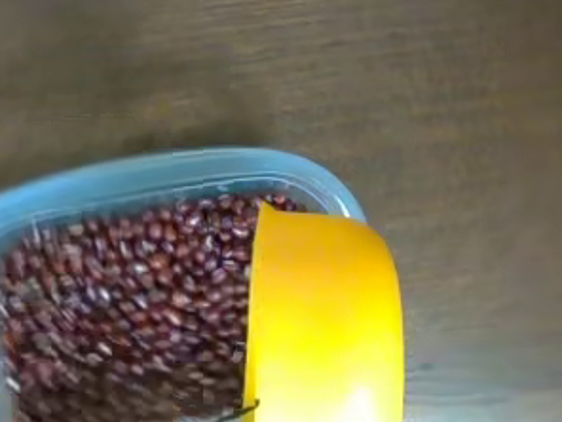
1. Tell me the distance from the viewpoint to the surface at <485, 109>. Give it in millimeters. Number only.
314
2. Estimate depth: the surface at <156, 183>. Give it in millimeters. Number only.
221
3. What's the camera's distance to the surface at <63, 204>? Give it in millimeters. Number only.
218
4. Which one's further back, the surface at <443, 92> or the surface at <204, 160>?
surface at <443, 92>
